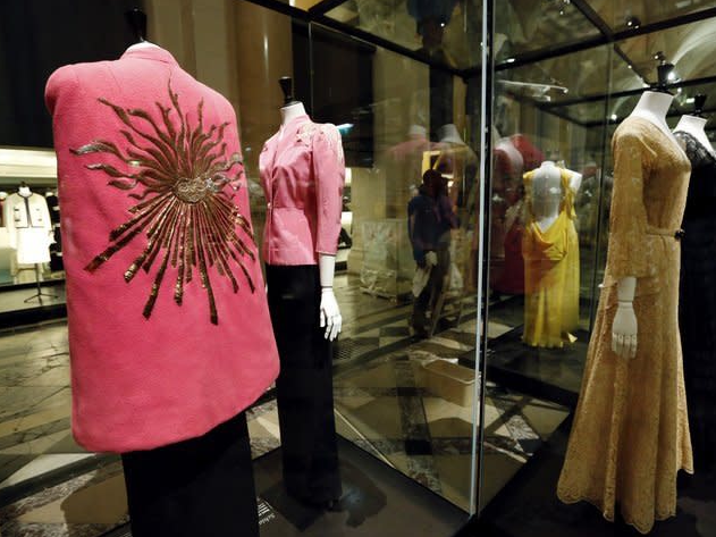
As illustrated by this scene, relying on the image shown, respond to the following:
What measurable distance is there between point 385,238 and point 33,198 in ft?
5.47

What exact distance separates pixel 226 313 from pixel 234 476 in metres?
0.43

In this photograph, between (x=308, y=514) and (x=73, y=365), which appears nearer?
(x=73, y=365)

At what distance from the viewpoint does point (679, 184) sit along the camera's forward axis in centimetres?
136

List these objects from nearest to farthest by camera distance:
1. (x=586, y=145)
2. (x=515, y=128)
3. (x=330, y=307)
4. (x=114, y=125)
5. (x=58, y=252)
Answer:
(x=114, y=125) < (x=330, y=307) < (x=58, y=252) < (x=515, y=128) < (x=586, y=145)

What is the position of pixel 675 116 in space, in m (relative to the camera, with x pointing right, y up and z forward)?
(1.68, 0.80, 2.03)

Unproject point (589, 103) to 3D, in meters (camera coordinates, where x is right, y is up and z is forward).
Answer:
(1.60, 1.14, 2.70)

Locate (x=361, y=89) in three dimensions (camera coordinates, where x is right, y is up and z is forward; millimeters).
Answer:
(26, 1046, 2351)

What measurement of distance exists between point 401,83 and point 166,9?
1155 mm

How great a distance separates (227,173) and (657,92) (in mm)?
1476

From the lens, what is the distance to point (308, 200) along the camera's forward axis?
1.58 m

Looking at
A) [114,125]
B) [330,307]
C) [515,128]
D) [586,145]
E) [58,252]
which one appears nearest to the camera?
[114,125]

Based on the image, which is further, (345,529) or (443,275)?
(443,275)

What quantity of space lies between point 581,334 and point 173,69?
10.3ft

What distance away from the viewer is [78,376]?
802 millimetres

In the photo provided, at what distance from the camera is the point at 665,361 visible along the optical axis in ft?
4.62

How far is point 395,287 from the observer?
241 centimetres

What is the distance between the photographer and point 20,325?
2.23 meters

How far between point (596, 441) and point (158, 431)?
5.11 ft

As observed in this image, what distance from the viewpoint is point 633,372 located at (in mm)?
1458

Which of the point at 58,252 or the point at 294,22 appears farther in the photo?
the point at 294,22

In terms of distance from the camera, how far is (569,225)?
3093 millimetres

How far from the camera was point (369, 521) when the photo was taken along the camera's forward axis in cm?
169
